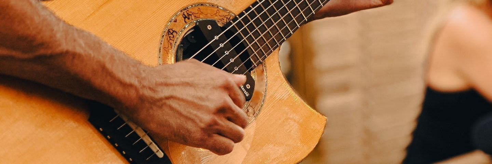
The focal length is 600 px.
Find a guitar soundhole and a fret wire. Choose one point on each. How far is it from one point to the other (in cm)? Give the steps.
Guitar soundhole: at (195, 40), depth ~ 67.1 cm
Fret wire: at (246, 39), depth ~ 69.3 cm
Gap in the image plane ~ 5.6 cm
Depth gap = 69.3 - 67.1 = 2.2 cm
Straight-line distance = sqrt(gap in the image plane**2 + depth gap**2) = sqrt(5.6**2 + 2.2**2) = 6.0 cm
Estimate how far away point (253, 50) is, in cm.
69.9
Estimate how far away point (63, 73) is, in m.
0.57
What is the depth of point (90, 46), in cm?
57.7
